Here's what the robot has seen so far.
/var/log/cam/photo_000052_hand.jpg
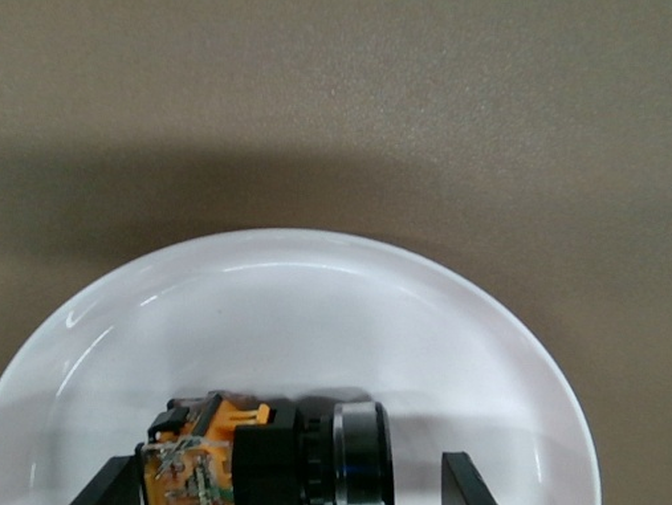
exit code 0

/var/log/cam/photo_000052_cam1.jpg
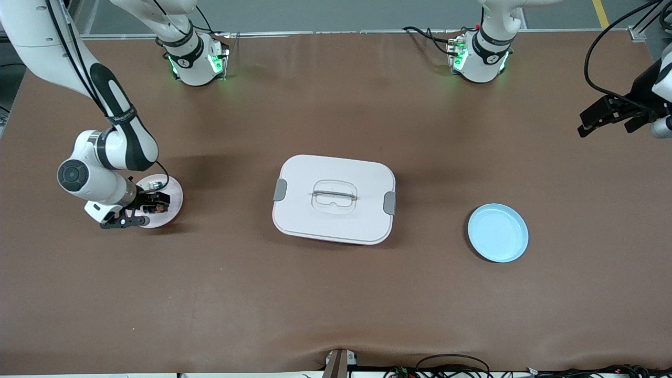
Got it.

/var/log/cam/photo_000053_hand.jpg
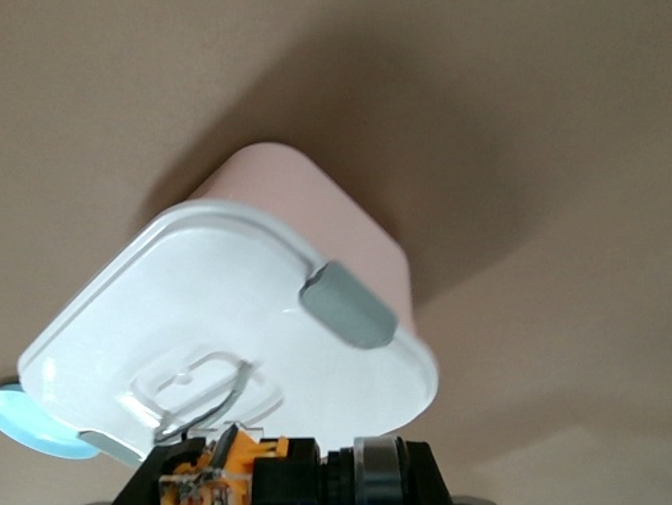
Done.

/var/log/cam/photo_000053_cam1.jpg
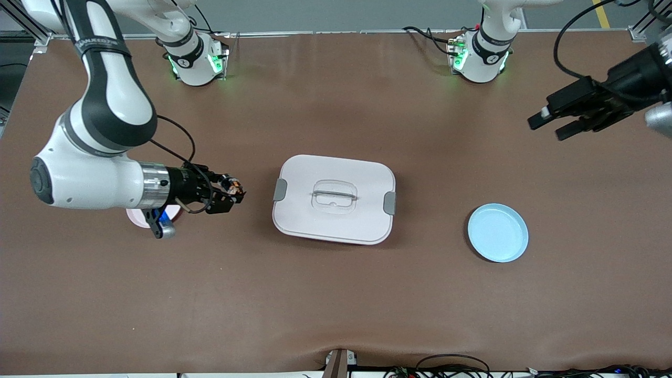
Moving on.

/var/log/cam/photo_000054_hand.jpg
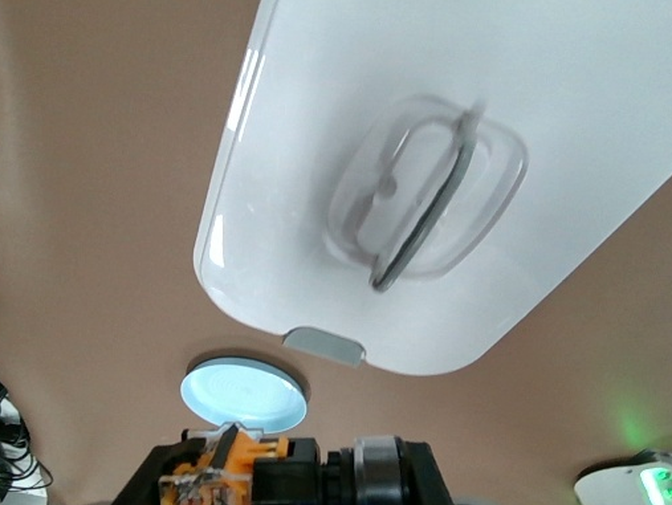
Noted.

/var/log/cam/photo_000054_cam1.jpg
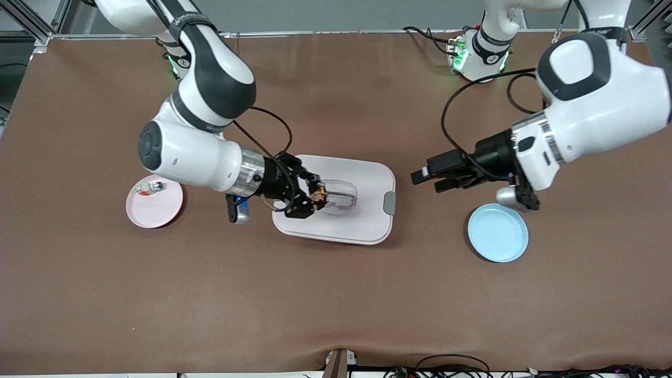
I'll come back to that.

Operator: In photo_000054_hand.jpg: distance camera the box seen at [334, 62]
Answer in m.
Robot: 0.259
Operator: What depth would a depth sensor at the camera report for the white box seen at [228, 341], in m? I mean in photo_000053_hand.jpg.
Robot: 0.353
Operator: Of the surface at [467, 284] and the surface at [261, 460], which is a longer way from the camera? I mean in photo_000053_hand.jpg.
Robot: surface at [467, 284]
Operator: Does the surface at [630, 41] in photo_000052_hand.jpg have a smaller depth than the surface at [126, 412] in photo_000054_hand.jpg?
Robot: yes
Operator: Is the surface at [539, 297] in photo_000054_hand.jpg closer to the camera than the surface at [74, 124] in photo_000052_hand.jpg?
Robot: no
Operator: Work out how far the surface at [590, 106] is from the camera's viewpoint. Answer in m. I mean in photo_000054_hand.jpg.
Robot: 0.264
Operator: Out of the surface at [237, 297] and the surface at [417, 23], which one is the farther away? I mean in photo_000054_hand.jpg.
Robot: surface at [237, 297]
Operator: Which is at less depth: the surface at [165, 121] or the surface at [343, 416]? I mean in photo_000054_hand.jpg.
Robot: surface at [165, 121]
